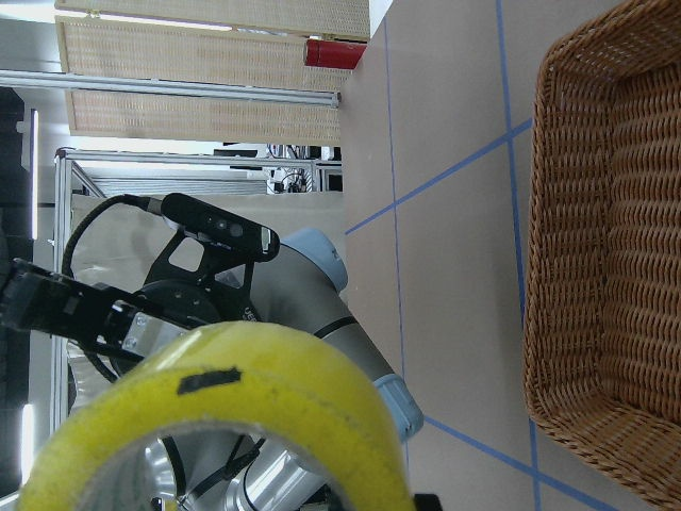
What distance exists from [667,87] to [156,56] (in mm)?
1616

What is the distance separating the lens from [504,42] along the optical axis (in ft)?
1.99

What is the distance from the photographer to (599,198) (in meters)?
0.44

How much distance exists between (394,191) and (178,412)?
0.90 m

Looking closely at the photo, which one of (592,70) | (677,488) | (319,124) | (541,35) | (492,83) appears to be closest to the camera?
(677,488)

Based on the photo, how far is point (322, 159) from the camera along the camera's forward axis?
205.0cm

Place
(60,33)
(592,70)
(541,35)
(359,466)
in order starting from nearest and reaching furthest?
(359,466) < (592,70) < (541,35) < (60,33)

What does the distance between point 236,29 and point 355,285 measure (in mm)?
1047

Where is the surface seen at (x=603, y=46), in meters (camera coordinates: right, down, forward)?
(0.207, -0.164, 0.385)

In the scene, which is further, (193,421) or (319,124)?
(319,124)

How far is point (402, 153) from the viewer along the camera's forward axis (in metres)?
0.95

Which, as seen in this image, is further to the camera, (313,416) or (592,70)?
(592,70)

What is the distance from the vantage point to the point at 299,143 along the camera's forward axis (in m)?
1.91

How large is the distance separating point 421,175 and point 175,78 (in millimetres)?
1167

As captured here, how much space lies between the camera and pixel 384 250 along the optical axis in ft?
3.47

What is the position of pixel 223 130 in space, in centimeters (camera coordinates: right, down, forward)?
(-42.8, -45.3, 180.2)

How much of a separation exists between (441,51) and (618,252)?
0.48 m

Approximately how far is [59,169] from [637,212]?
1.83 meters

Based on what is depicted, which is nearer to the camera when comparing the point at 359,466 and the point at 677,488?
the point at 359,466

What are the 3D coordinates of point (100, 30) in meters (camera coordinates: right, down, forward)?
(-0.769, -0.715, 1.566)

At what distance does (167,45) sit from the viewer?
1.63 metres

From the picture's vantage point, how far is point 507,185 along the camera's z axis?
60.8cm

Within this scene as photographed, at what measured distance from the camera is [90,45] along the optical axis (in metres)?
1.57
